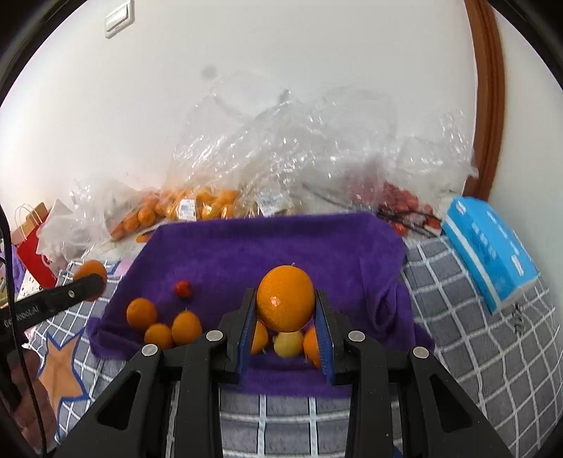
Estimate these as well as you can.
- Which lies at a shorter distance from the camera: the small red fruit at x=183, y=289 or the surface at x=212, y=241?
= small red fruit at x=183, y=289
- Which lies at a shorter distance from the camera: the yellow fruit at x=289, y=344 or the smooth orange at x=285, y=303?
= smooth orange
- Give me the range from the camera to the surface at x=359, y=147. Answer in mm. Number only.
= 235
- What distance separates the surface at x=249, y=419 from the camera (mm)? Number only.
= 136
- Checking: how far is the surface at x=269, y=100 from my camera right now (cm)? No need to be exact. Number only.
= 34
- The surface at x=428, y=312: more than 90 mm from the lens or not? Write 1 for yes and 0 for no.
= 1
